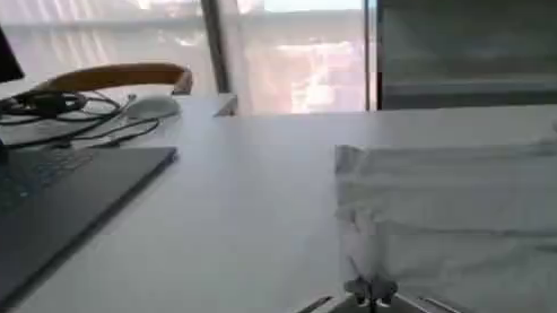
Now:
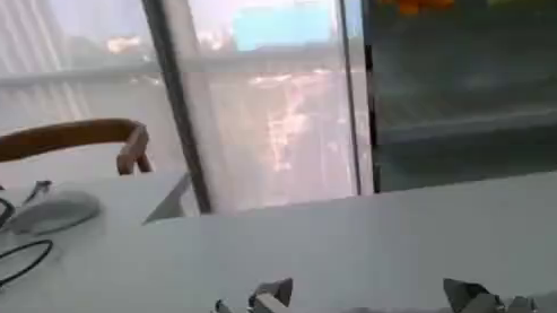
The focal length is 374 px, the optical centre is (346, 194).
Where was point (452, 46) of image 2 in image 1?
[461, 20]
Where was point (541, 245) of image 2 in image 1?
[461, 136]
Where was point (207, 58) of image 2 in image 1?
[247, 16]
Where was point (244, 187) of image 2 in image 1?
hidden
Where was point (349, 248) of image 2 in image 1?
[344, 132]
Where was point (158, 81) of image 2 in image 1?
[203, 35]
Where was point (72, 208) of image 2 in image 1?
[166, 105]
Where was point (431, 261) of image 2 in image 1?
[391, 139]
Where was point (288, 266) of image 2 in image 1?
[306, 137]
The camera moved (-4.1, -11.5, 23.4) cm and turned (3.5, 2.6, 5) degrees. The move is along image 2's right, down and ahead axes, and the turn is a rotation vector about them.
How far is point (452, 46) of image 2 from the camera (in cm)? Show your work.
Match in image 1: (461, 20)
Lens distortion: small
Corrected for the turn = (461, 20) rotated by (-3.5, -2.6, -5) degrees = (426, 41)
Shift in x = 426 - 452 = -26 px
Pixels from centre = 426 - 346 = 80 px
Depth = (focal length * move right - pixels from centre * move ahead) / shift = (374 * (-4.1) - 80 * 23.4) / (-26) = (-1533.4 - 1872) / (-26) = -3405.4 / (-26) = 131.0 cm
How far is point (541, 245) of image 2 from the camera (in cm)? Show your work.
Match in image 1: (461, 136)
Lens distortion: small
Corrected for the turn = (461, 136) rotated by (-3.5, -2.6, -5) degrees = (437, 151)
Shift in x = 437 - 541 = -104 px
Pixels from centre = 437 - 346 = 91 px
Depth = (focal length * move right - pixels from centre * move ahead) / shift = (374 * (-4.1) - 91 * 23.4) / (-104) = (-1533.4 - 2129.4) / (-104) = -3662.8 / (-104) = 35.2 cm
